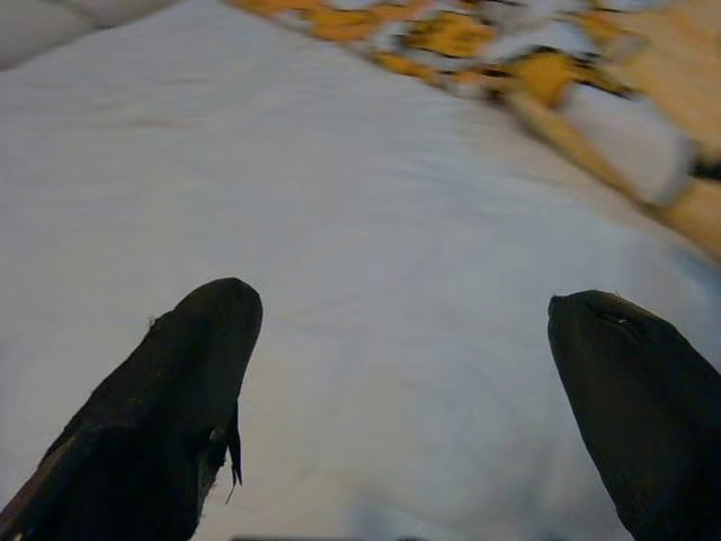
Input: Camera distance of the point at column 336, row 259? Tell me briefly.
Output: I'd say 34.3 cm.
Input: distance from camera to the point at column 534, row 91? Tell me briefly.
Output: Its depth is about 38.8 cm.
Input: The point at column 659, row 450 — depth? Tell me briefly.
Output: 6.6 cm.
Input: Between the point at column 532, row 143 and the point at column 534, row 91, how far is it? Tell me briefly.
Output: The distance is about 4.4 cm.
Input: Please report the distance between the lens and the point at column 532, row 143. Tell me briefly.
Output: The depth is 40.9 cm.
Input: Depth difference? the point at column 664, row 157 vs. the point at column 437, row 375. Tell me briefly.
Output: Close to 5.0 cm.
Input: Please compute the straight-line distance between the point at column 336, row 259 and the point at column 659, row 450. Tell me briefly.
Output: 28.6 cm or so.
